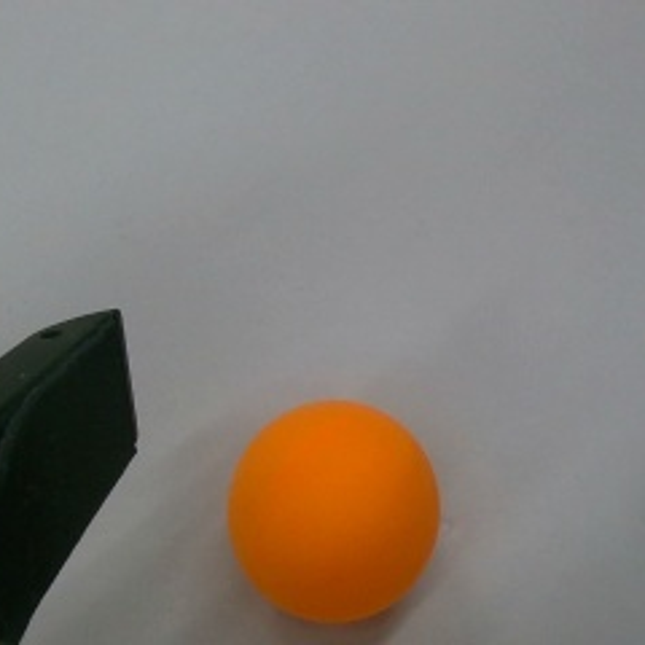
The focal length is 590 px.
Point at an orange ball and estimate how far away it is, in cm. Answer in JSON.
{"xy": [334, 501], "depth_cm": 9.9}
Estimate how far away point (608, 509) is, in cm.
14.0
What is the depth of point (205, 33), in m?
0.223
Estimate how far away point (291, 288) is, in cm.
16.4
